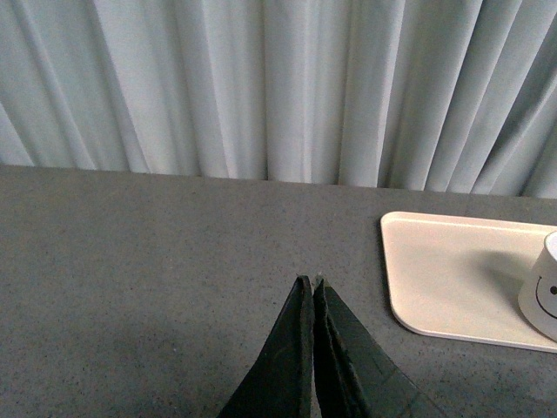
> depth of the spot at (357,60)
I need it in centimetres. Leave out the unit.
51.6
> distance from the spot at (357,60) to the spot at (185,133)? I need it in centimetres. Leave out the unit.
32.4
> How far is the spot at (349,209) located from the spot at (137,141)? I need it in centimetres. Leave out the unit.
39.1
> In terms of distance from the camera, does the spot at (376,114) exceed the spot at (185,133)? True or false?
False.
